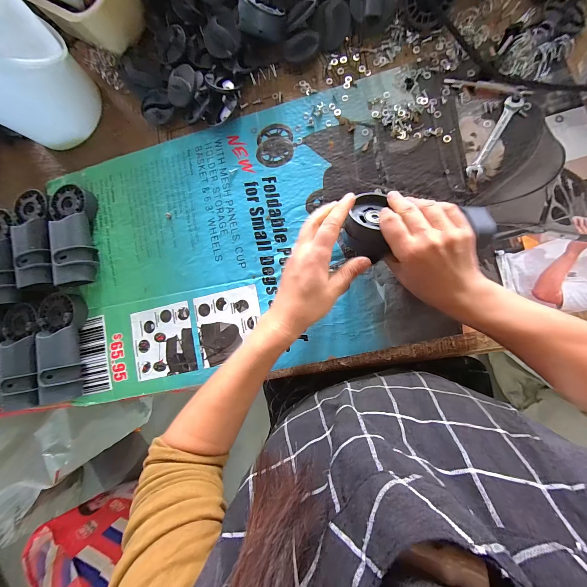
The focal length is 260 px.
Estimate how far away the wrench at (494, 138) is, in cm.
34.3
